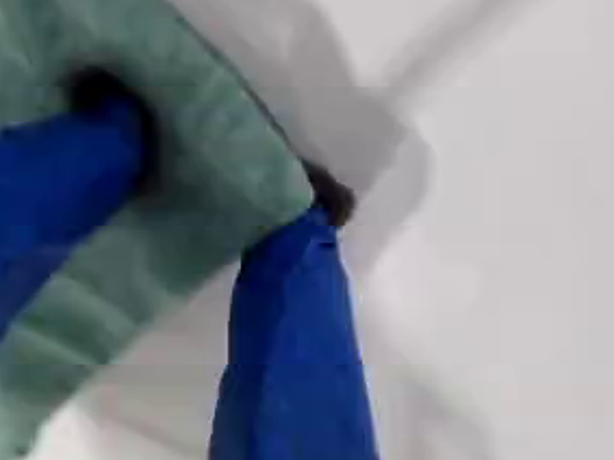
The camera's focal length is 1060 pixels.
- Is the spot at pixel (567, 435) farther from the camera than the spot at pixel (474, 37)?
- yes
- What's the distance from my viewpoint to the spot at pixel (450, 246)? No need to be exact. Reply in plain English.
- I'd estimate 18 cm.
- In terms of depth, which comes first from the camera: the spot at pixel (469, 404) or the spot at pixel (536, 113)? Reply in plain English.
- The spot at pixel (536, 113) is closer to the camera.
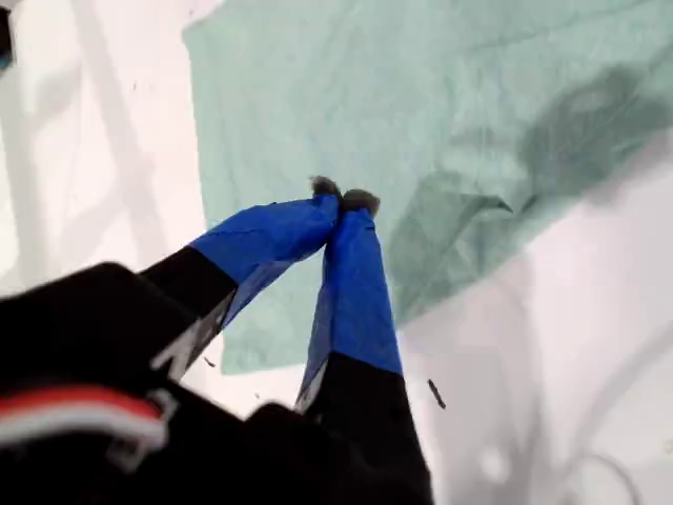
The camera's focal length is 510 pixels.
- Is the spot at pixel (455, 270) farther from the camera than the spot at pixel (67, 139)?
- no
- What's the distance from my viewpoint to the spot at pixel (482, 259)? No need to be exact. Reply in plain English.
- I'd estimate 29 cm.
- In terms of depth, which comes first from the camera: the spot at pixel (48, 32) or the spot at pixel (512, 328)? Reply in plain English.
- The spot at pixel (512, 328) is closer to the camera.
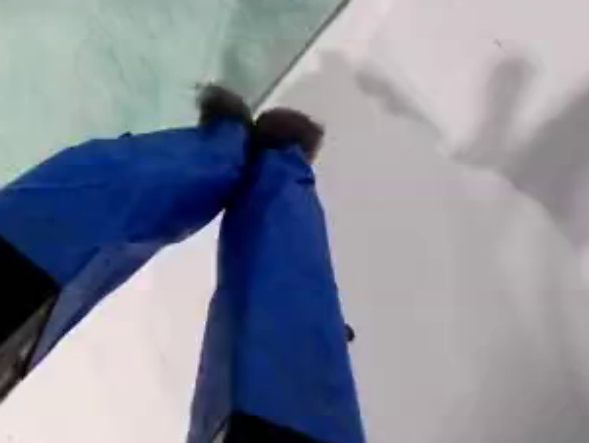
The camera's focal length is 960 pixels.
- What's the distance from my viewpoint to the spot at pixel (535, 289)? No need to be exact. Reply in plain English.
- I'd estimate 19 cm.
